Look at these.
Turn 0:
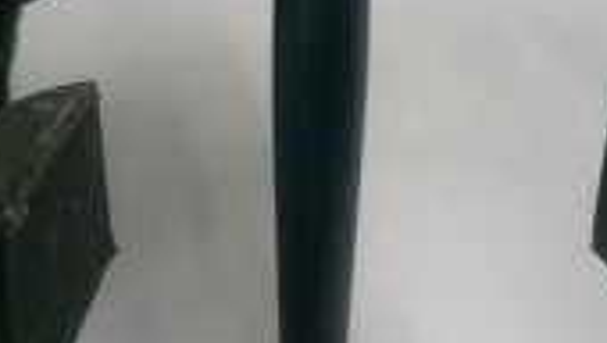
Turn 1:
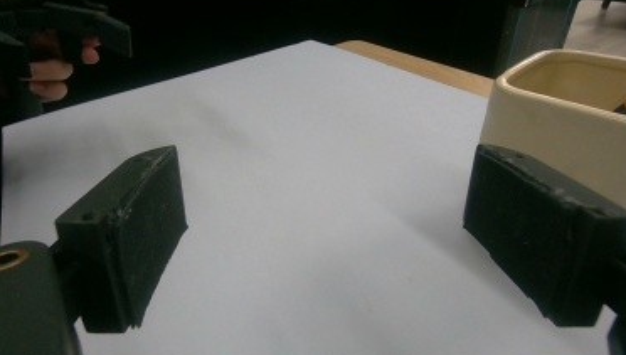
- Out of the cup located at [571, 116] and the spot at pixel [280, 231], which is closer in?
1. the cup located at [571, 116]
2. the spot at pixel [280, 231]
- 1
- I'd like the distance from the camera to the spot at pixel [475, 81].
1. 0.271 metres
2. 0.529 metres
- 2
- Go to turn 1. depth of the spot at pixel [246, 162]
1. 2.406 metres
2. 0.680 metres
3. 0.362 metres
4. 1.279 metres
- 3
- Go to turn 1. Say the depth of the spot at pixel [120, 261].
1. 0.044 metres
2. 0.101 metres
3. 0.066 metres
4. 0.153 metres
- 3
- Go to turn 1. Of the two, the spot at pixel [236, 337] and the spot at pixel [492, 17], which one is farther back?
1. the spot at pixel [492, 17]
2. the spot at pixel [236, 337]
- 1
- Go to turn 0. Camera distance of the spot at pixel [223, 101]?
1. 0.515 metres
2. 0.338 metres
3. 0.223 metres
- 2
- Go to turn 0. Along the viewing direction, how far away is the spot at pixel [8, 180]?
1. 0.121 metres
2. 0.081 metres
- 2
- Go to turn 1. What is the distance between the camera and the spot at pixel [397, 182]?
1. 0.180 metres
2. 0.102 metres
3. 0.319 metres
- 3
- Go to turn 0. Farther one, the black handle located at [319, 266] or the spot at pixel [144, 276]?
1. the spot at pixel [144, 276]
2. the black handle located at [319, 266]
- 1
